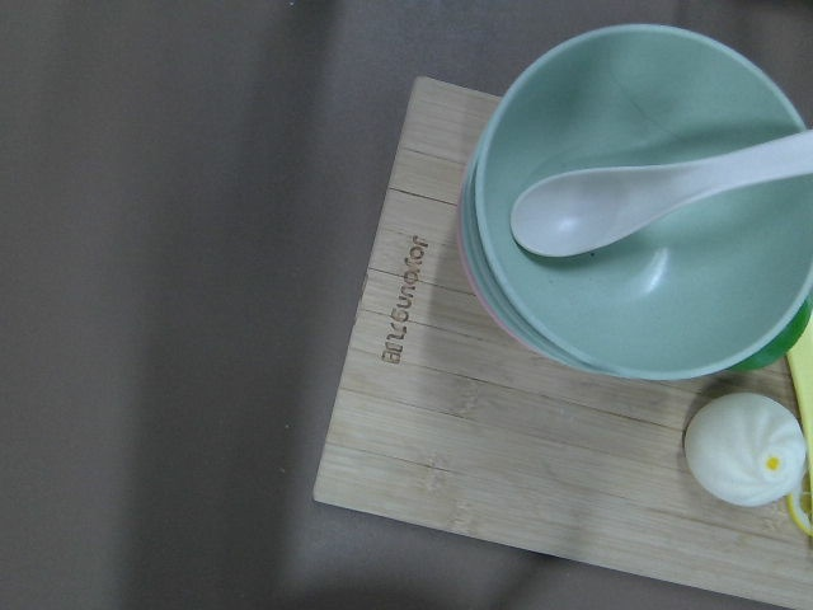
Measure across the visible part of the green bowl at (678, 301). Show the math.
Real span ~ 13.4 cm
Edges: (643, 26), (643, 378)
Span in the image = 378 - 26 = 352 px
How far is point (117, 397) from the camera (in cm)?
33.2
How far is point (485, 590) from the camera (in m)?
0.340
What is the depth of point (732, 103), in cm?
24.1
